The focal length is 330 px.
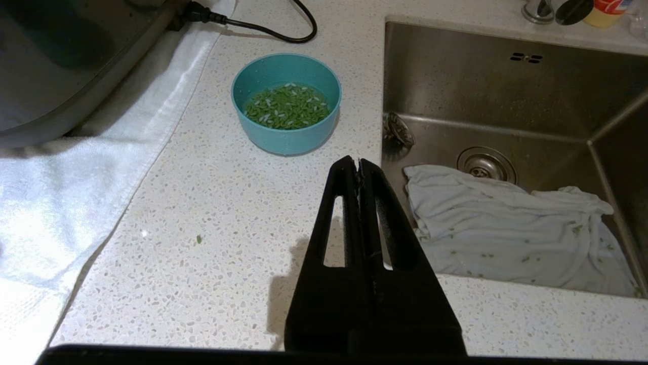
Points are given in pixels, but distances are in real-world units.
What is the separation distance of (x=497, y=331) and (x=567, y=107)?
1.531ft

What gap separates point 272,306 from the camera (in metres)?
0.26

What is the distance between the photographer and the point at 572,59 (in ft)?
1.58

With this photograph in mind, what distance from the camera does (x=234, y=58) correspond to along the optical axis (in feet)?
1.34

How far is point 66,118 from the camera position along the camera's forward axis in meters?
0.27

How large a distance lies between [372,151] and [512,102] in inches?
13.76

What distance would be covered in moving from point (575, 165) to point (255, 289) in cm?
61.1

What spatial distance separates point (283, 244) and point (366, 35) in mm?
311

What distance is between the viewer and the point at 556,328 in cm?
26.7

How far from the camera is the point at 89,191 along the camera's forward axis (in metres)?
0.31

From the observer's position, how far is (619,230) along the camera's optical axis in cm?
53.1

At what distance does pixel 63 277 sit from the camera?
26.4cm

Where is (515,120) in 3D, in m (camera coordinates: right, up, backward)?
(0.342, 0.112, -0.581)

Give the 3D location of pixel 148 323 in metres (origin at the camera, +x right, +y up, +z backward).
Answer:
(-0.138, -0.110, -0.252)

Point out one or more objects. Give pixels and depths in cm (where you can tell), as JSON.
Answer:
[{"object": "teal bowl", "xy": [286, 101], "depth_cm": 35.1}, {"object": "white towel", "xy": [76, 167], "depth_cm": 31.0}, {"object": "white cloth", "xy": [517, 228]}]

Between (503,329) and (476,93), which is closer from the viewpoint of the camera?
(503,329)

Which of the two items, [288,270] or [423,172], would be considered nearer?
[288,270]
